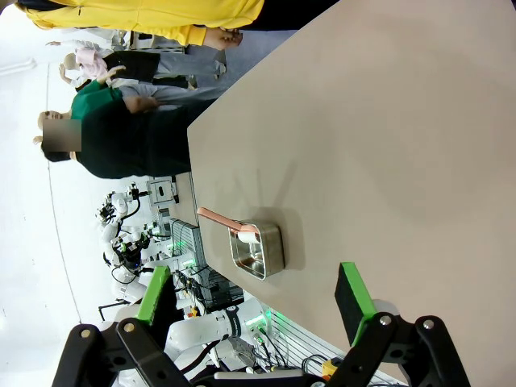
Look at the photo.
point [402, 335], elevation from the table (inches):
9
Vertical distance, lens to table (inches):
13
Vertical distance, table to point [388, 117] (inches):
0
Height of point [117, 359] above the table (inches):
13
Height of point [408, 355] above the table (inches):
9
